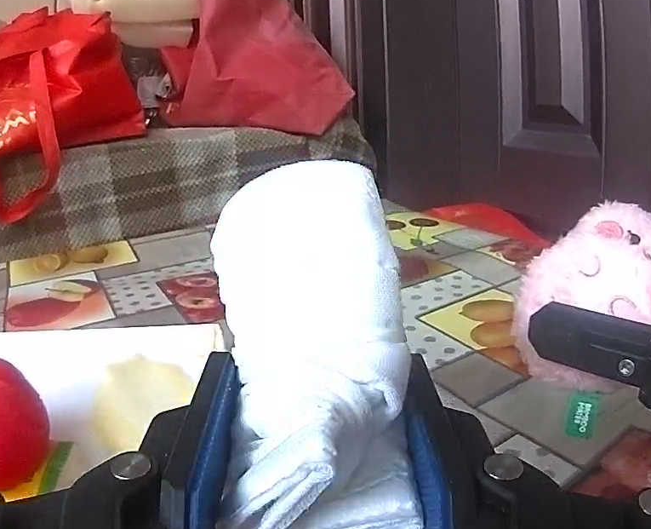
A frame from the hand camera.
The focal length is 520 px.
In the actual world, the spot at pixel column 301, row 76 is how far from the spot at pixel column 64, row 111, in cm? Digits only.
36.9
What's the length of the vector from the spot at pixel column 327, row 454 to the spot at pixel column 326, row 3, in cm? Digits only.
103.2
What is the distance between the camera and the spot at pixel column 327, row 454, in cm? Digits only.
8.2
